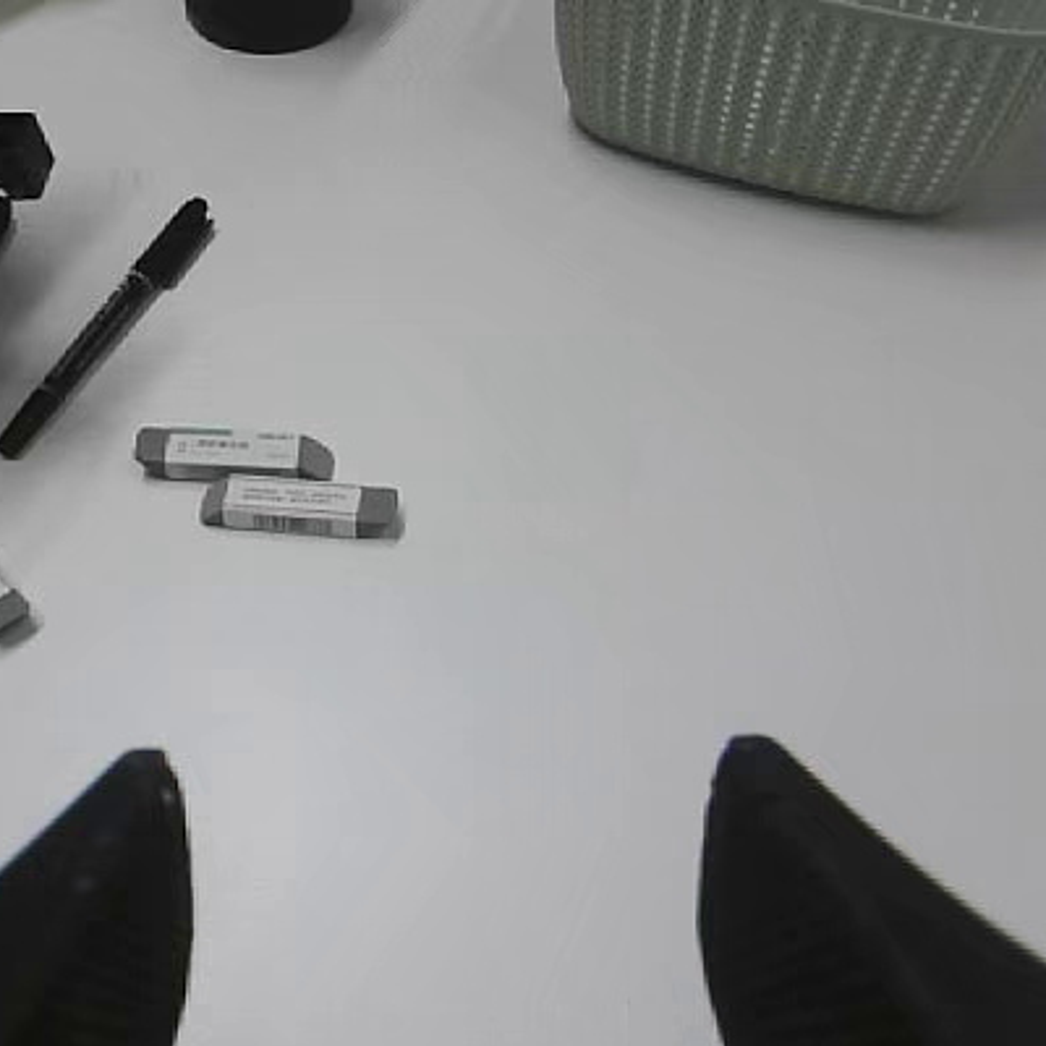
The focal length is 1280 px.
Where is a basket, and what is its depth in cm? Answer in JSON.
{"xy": [856, 103], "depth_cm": 47.4}
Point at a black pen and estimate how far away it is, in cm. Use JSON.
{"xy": [158, 273], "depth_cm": 47.0}
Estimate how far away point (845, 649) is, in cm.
39.3
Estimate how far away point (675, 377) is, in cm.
45.7
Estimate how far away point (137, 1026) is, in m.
0.102
